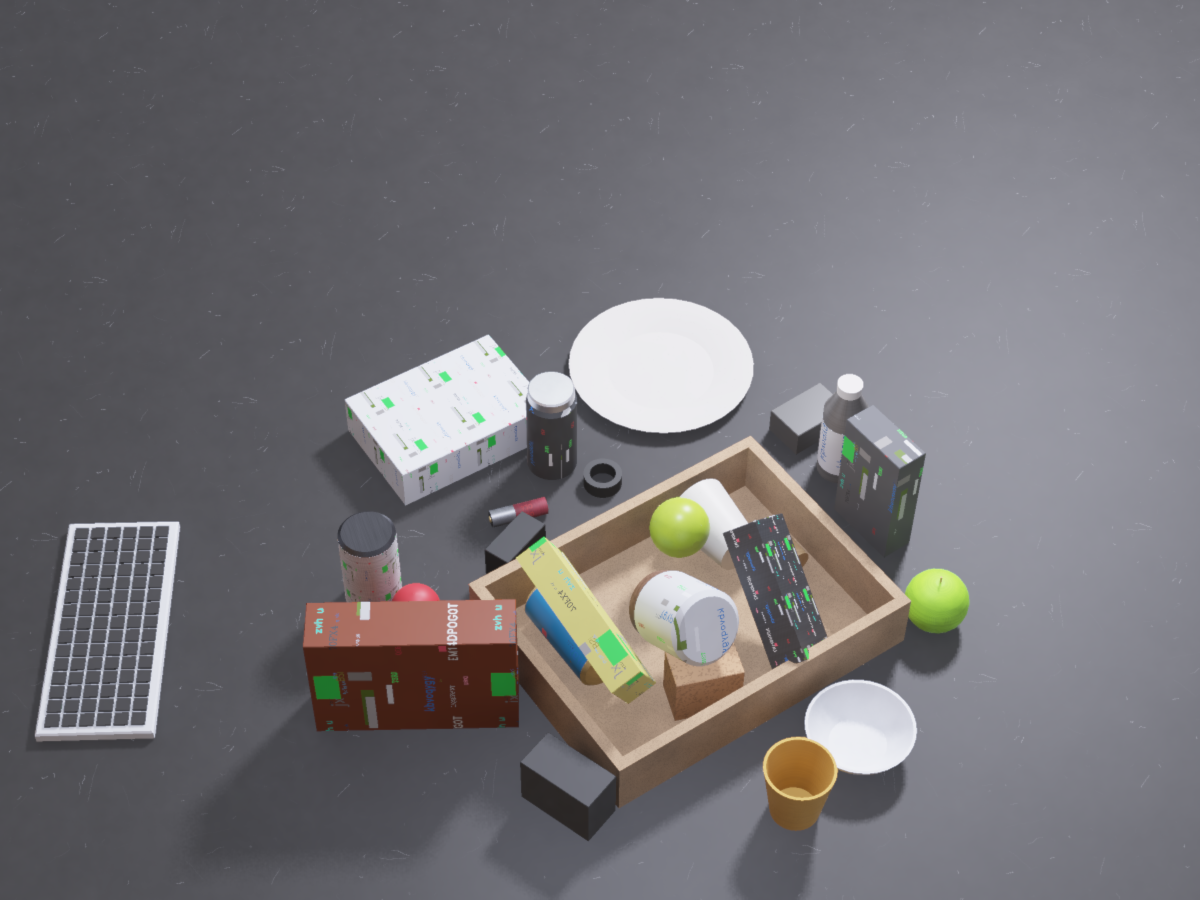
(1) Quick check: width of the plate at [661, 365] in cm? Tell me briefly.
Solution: Close to 23 cm.
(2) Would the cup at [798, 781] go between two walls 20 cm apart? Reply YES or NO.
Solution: YES
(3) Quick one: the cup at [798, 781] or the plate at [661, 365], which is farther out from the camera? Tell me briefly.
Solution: The plate is farther.
